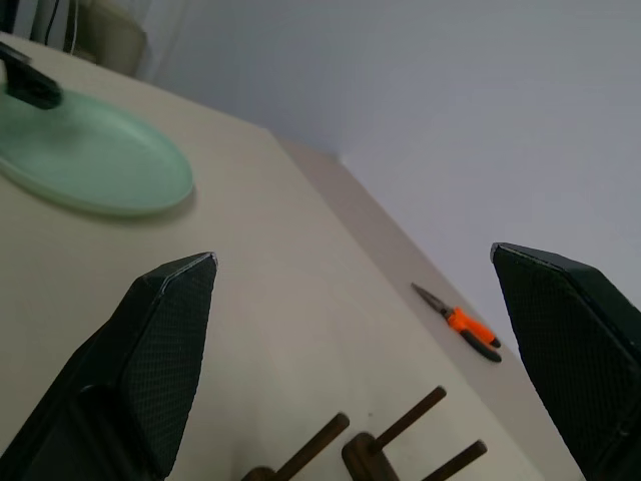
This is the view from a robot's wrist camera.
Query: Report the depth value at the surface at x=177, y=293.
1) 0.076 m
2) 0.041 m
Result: 1
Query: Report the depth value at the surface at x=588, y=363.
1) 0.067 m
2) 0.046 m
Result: 1
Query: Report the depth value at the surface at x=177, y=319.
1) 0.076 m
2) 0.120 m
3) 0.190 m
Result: 1
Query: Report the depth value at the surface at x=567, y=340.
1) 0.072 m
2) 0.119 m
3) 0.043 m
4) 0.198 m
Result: 1
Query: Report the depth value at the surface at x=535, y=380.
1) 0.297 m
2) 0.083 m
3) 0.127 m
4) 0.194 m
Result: 2
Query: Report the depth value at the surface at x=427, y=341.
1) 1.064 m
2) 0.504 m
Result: 2
